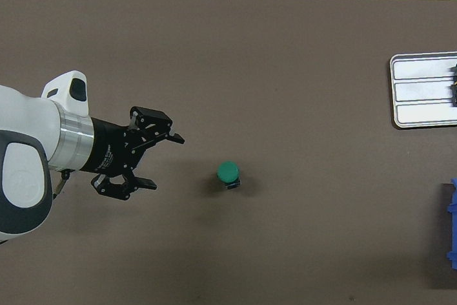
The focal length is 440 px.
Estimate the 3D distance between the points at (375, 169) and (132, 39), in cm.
54.5
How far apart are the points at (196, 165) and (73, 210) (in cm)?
24.9
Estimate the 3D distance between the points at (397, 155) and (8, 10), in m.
0.825
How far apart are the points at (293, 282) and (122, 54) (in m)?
0.559
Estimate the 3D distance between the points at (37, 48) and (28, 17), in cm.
6.6
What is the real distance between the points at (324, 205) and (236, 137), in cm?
21.6
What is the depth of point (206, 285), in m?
0.839
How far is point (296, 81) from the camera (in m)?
0.876
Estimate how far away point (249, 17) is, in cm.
88.3
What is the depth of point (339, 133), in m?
0.867
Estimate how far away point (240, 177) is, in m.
0.844
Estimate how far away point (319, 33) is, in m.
0.883
